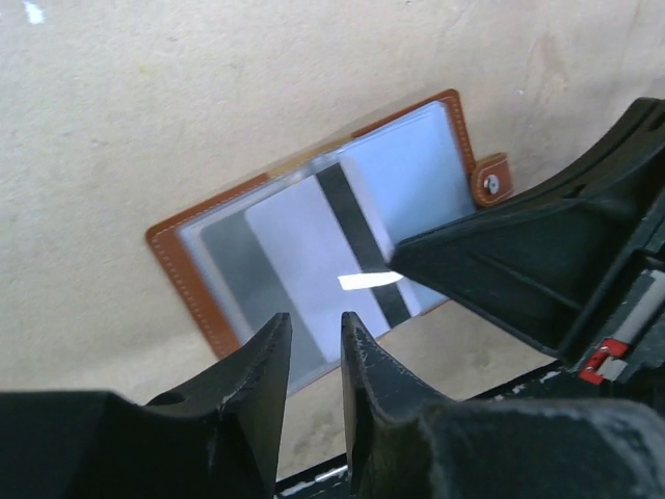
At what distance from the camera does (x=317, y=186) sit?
0.177 metres

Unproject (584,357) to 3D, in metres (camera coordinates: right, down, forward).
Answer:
(0.093, 0.039, 0.150)

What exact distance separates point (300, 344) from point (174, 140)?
108mm

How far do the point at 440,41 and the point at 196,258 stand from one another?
15.6 cm

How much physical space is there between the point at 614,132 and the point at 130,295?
0.691 feet

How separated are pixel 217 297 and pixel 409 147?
0.112 m

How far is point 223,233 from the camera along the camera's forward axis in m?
0.174

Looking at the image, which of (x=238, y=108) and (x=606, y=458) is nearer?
(x=606, y=458)

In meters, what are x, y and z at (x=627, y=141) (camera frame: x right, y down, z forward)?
(0.105, -0.040, 0.145)

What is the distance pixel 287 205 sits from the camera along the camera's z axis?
17.6 centimetres

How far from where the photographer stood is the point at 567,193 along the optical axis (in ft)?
0.491

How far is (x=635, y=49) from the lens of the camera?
24.4 centimetres

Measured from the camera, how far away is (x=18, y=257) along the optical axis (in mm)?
154

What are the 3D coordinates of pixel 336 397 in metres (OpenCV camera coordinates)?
(-0.001, 0.078, 0.218)

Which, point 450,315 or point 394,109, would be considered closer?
point 394,109

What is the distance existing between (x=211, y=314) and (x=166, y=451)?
145 mm

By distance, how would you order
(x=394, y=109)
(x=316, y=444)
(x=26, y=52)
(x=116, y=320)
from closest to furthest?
1. (x=26, y=52)
2. (x=116, y=320)
3. (x=394, y=109)
4. (x=316, y=444)

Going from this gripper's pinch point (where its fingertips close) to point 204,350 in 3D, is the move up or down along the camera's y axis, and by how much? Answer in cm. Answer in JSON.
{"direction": "down", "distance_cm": 2.1}

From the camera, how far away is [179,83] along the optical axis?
16.2 centimetres

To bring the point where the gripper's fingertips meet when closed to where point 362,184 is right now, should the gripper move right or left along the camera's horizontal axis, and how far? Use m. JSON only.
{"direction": "right", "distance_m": 0.019}

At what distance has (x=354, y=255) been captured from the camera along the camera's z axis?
188 mm

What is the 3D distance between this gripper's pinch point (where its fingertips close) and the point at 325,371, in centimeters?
7.0

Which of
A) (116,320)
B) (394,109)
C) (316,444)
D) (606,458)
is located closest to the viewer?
(606,458)

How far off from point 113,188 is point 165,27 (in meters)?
0.067

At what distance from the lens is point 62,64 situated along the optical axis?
0.147 meters

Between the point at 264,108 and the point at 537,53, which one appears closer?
the point at 264,108

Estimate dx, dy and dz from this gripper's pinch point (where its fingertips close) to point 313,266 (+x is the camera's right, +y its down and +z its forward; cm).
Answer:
(-0.3, -1.9, 3.8)
